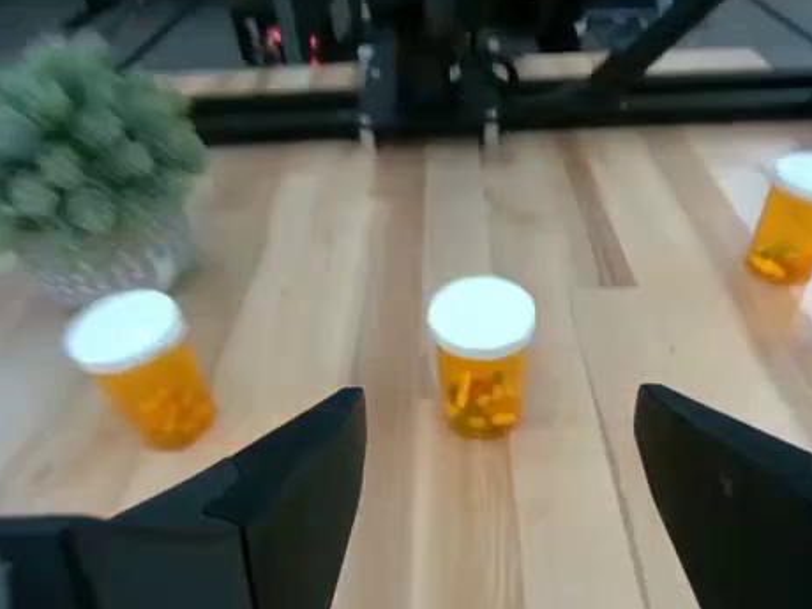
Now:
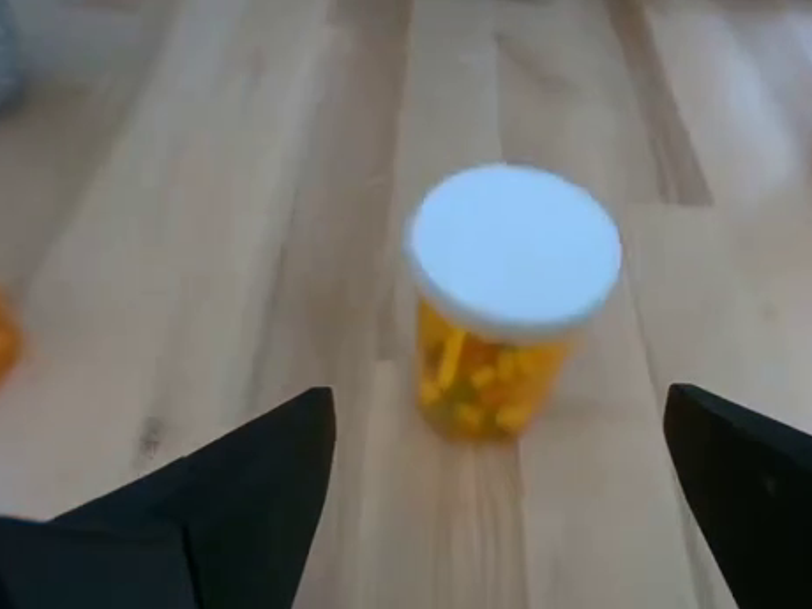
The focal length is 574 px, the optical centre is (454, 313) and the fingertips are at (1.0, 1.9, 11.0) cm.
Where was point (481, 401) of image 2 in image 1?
[482, 413]
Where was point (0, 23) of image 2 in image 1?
[184, 230]
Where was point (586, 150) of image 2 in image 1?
[547, 259]
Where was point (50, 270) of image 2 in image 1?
[222, 371]
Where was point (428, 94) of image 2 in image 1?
[439, 236]
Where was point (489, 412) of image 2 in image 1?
[488, 419]
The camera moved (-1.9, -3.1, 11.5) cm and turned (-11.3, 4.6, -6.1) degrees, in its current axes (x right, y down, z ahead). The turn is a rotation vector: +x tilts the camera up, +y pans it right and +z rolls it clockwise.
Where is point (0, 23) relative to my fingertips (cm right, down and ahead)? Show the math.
Match in image 1: (184, 230)
Lens distortion: small
With the camera's turn undone = (184, 230) rotated by (11.3, -4.6, 6.1) degrees = (126, 69)
Parallax in x = 126 − 0 = 126 px
Pixels from centre = 126 − 454 = -328 px
Depth = (focal length × move right − pixels from centre × move ahead) / parallax = (574 × (-1.9) − (-328) × 11.5) / 126 = (-1090.6 − (-3772)) / 126 = 2681.4 / 126 = 21.3 cm
Right of the camera ≈ -17.1 cm
Down from the camera ≈ -10.9 cm
Offset = (right, down, depth) − fingertips = (-17.1, -10.9, 21.3) − (1.0, 1.9, 11.0) = (-18.1, -12.8, 10.3) cm
Between the fingers? no
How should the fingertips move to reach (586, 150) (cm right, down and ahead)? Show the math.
Match in image 1: (547, 259)
Lens distortion: small
With the camera's turn undone = (547, 259) rotated by (11.3, -4.6, 6.1) degrees = (514, 151)
Parallax in x = 514 − 586 = -72 px
Pixels from centre = 514 − 454 = 60 px
Depth = (focal length × move right − pixels from centre × move ahead) / parallax = (574 × (-1.9) − 60 × 11.5) / (-72) = (-1090.6 − 690) / (-72) = -1780.6 / (-72) = 24.7 cm
Right of the camera = (x − centre x) × depth / focal length = (586 − 454) × 24.7 / 574 = 5.7 cm
Down from the camera = (y − centre y) × depth / focal length = (150 − 313) × 24.7 / 574 = -7.0 cm
Offset = (right, down, depth) − fingertips = (5.7, -7.0, 24.7) − (1.0, 1.9, 11.0) = (4.7, -8.9, 13.7) cm
Between the fingers? no
